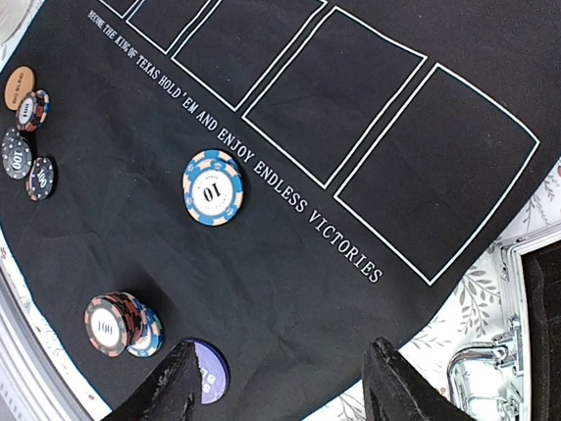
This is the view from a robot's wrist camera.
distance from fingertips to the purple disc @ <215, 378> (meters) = 0.127
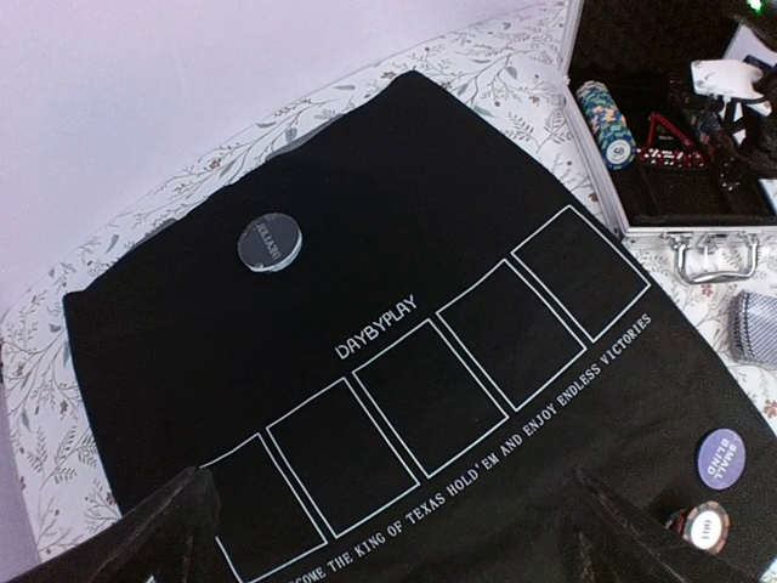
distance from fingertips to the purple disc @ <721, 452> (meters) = 0.294
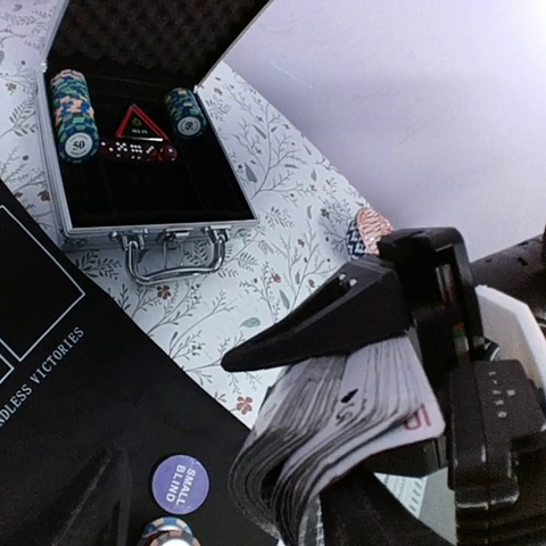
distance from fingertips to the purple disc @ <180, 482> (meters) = 0.198
